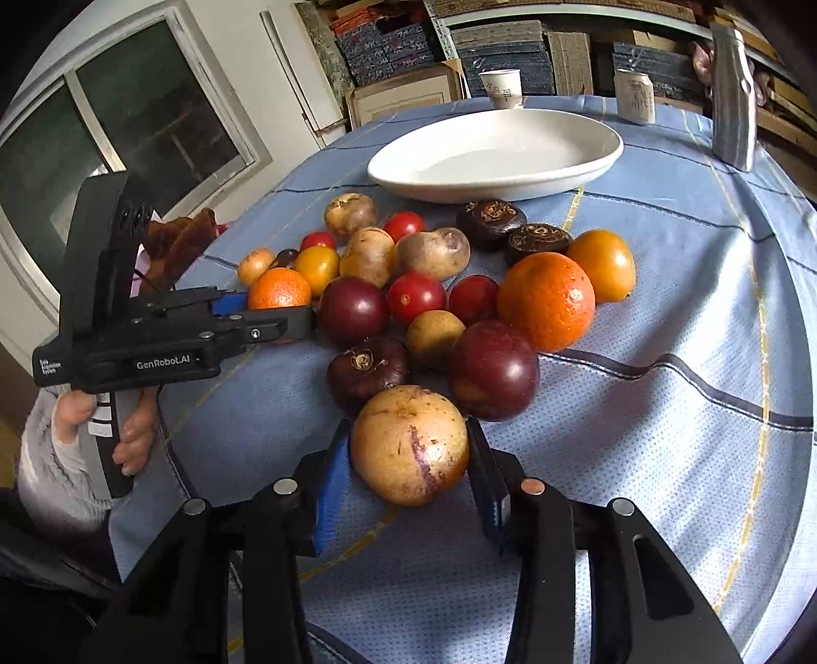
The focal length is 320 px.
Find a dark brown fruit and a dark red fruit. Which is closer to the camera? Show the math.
Dark brown fruit: pixel (366, 368), depth ≈ 14.0 cm
Dark red fruit: pixel (494, 369), depth ≈ 10.8 cm
Compare the depths: 10.8 < 14.0
Closer to the camera: dark red fruit
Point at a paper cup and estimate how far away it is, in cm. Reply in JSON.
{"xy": [502, 88], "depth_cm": 37.1}
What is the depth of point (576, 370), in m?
0.127
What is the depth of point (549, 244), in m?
0.152
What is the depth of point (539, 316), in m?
0.120
